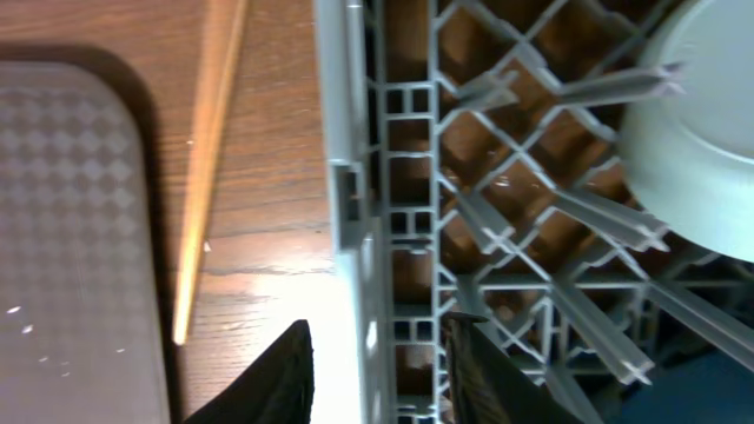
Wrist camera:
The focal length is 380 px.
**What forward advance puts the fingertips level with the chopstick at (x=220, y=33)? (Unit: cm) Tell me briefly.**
It's 17.1 cm.

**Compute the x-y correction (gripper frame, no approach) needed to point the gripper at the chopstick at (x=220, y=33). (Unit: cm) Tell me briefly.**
9.0 cm to the left and 7.3 cm up.

